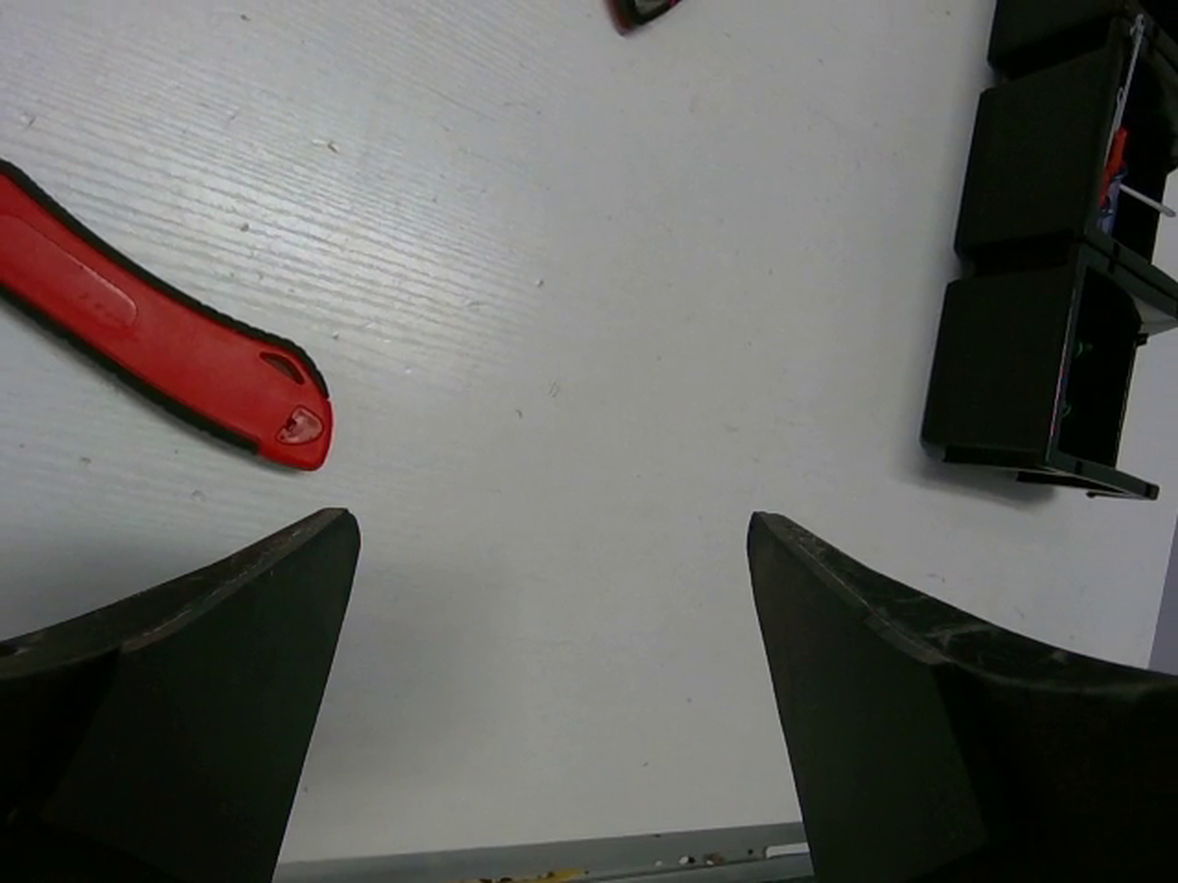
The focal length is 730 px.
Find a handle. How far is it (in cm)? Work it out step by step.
Location: (240, 381)
Edge pixels: (120, 378), (176, 290)
Span in the image = √((176 − 120)² + (378 − 290)²) = 104 px
Real span ≈ 3.2 cm
Depth = focal length × real span ÷ span in the image = 730 × 3.2 ÷ 104 = 22.5 cm
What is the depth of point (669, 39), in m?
0.33
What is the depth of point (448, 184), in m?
0.28
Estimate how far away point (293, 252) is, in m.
0.26
